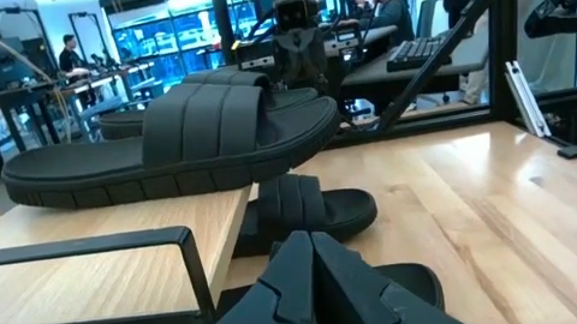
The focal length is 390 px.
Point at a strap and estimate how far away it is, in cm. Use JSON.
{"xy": [201, 120], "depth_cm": 26.2}
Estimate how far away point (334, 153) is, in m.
0.744
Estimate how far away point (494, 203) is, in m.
0.465
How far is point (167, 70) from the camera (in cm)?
439.6
